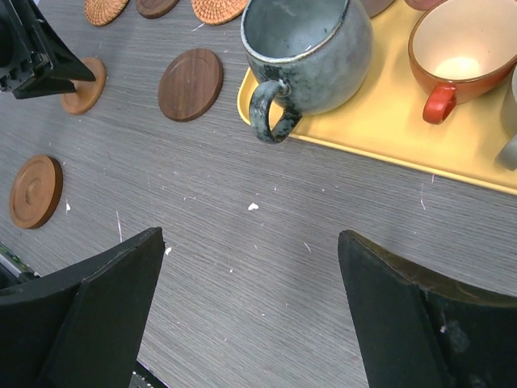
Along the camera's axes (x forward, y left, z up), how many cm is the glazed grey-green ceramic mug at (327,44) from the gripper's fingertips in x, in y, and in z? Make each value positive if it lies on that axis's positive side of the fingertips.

(5.4, -4.9, 11.7)

